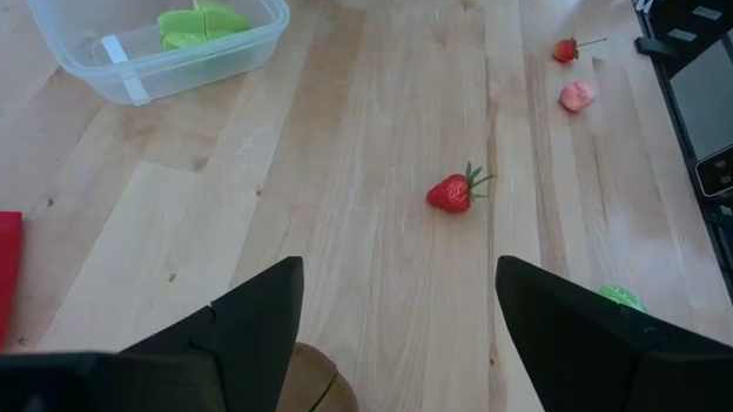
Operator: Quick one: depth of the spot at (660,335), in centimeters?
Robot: The depth is 6.1 centimeters.
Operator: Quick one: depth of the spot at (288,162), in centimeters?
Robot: The depth is 31.2 centimeters.
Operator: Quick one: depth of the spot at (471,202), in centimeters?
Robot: The depth is 32.8 centimeters.
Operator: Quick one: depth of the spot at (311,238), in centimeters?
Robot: The depth is 28.5 centimeters.
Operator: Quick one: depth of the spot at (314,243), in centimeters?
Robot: The depth is 28.3 centimeters.
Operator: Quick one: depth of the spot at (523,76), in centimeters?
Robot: The depth is 42.4 centimeters.
